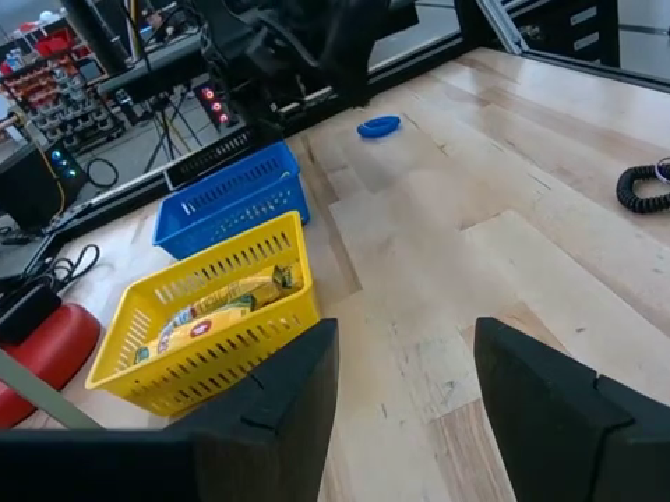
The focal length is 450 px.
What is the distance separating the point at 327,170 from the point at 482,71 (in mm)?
262

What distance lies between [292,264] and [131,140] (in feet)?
19.174

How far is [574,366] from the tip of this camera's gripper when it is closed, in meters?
0.040

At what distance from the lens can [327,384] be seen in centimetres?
8.7

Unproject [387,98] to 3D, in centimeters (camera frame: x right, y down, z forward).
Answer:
(8.0, -22.9, 67.6)

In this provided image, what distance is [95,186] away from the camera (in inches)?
189.56

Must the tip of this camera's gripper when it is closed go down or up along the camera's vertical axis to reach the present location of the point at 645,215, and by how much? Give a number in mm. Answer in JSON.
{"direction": "up", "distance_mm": 43}

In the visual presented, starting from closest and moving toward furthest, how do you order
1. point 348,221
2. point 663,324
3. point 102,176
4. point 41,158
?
point 663,324 < point 348,221 < point 41,158 < point 102,176

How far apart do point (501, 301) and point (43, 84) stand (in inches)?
248.51

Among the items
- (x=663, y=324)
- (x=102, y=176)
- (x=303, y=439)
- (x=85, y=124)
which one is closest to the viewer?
(x=303, y=439)

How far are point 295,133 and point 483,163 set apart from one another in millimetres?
380

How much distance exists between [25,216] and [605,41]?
4.764m

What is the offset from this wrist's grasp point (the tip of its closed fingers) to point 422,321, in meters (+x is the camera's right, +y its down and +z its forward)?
(0.039, 0.026, 0.182)

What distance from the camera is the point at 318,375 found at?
0.079 m

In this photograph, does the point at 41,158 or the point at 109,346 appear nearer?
the point at 109,346

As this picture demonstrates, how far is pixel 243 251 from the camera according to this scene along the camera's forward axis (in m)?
0.371

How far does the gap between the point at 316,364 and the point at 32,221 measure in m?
5.007

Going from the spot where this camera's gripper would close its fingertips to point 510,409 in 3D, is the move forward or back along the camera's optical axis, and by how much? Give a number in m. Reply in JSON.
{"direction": "back", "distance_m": 0.024}

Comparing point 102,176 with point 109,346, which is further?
point 102,176

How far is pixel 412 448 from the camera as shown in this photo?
225mm

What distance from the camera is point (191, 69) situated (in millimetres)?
1044

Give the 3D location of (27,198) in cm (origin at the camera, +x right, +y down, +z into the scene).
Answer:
(-277.3, -47.1, 427.7)

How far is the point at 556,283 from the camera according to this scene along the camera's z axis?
0.267 m

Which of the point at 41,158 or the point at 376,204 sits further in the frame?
the point at 41,158

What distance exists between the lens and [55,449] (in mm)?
36

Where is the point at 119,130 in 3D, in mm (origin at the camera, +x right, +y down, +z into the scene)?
(-2578, -1449, 5625)

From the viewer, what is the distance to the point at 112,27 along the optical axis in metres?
1.105
